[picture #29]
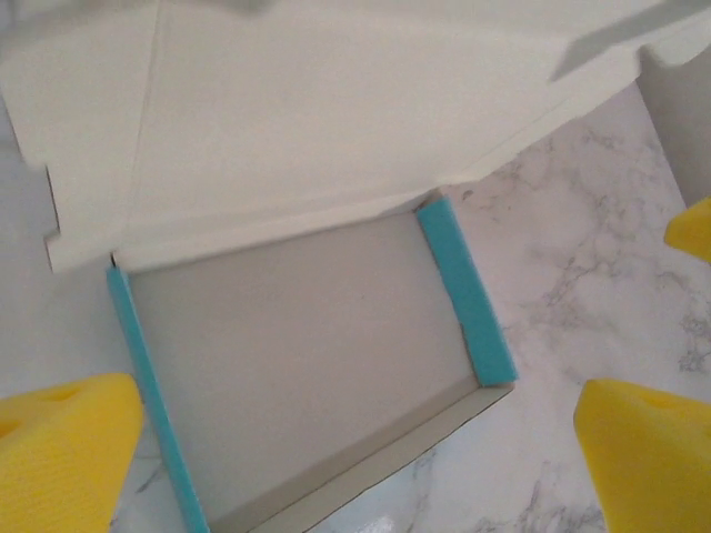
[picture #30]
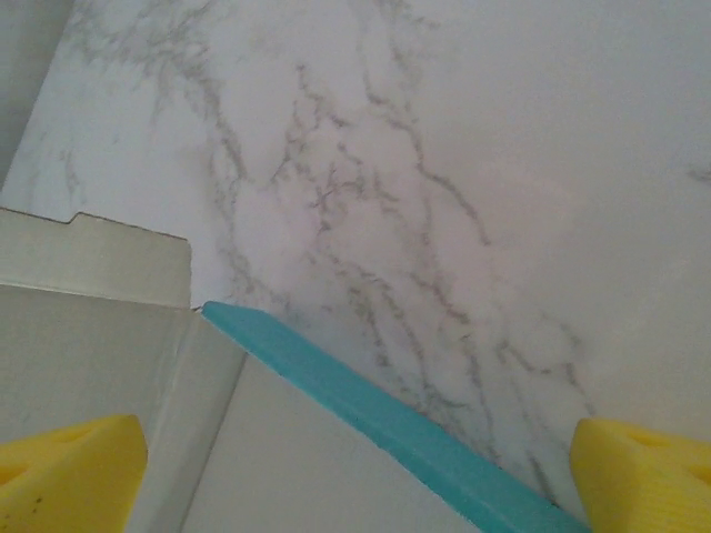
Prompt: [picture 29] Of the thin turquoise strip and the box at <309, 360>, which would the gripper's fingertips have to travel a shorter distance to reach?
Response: box

